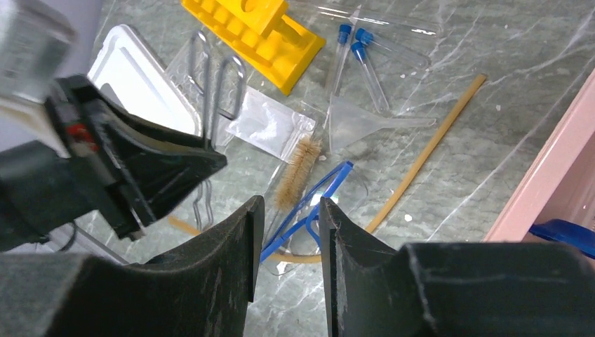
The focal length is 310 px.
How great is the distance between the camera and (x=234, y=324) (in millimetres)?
100

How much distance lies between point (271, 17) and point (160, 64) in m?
0.28

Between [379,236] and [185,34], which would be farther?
[185,34]

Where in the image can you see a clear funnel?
(358, 123)

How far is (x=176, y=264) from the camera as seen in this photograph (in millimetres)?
71

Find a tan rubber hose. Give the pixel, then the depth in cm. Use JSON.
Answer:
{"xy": [426, 154], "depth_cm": 30.1}

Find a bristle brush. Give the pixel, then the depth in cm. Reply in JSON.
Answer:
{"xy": [297, 172], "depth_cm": 34.4}

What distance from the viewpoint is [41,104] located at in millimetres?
147

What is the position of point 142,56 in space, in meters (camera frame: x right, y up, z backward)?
(-0.256, 0.176, -0.481)

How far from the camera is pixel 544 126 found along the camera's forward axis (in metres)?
0.26

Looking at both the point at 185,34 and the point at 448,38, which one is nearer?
the point at 448,38

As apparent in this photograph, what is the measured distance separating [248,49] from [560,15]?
317mm

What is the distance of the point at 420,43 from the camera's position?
12.17 inches

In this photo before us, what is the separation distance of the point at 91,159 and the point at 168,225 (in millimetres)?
304

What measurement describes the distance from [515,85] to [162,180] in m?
0.31

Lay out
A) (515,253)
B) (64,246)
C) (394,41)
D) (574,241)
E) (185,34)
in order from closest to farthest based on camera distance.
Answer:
(515,253), (574,241), (394,41), (185,34), (64,246)

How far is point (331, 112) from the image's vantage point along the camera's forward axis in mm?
347

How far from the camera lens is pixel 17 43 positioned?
5.04 inches

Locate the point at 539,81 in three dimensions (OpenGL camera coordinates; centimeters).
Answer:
(20.7, 7.5, -26.3)

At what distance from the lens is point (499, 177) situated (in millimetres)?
273
